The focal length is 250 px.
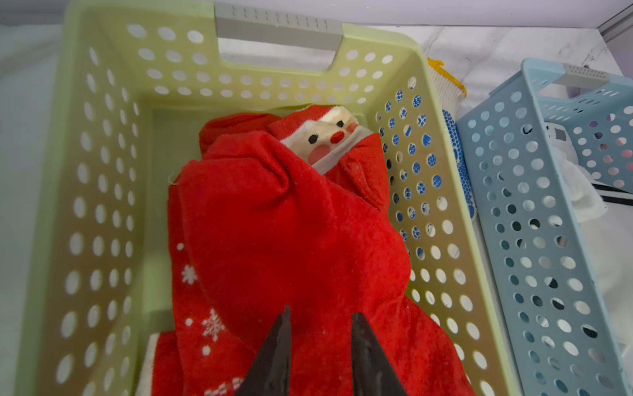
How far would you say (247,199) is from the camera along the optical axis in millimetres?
127

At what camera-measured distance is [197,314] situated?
145 mm

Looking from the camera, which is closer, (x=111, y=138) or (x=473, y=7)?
(x=111, y=138)

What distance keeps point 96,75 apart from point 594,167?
1.644 feet

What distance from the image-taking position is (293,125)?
19.8 centimetres

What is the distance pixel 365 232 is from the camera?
0.432 ft

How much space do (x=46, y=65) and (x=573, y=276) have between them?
0.417m

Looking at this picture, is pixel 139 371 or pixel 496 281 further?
pixel 496 281

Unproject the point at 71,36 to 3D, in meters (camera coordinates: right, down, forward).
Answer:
(-0.113, -0.070, 0.114)

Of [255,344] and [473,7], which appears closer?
[255,344]

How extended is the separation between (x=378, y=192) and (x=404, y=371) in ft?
0.308

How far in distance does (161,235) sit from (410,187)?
0.187m

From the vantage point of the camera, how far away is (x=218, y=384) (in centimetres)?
13.7

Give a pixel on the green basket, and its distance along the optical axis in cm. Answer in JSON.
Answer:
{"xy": [275, 22], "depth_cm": 14.6}

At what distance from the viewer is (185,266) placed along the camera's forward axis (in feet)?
0.490

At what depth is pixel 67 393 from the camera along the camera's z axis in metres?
0.102

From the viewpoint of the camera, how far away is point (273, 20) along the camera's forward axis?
0.146 m

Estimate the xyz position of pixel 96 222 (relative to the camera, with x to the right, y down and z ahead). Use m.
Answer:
(-0.107, 0.011, 0.125)
